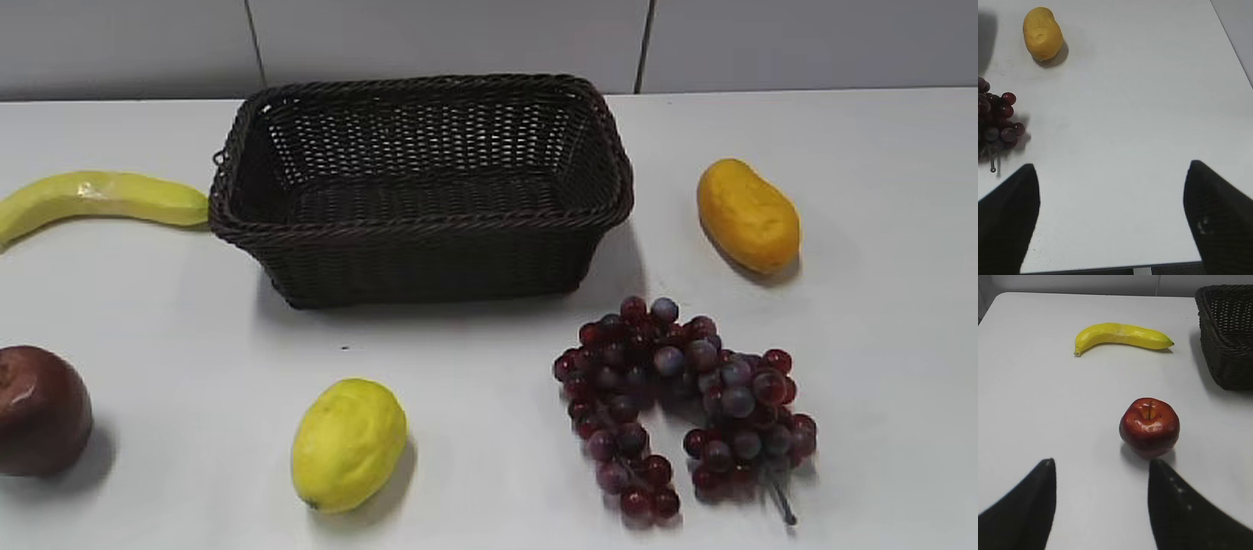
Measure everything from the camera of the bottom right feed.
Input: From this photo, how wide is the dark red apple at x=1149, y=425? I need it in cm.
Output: Somewhere near 7.0 centimeters.
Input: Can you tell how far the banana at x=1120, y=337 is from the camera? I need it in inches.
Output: About 19.9 inches.
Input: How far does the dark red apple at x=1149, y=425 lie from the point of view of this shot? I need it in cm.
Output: Its depth is about 32.2 centimeters.
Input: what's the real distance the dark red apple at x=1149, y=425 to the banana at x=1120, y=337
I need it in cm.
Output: ~23.4 centimeters
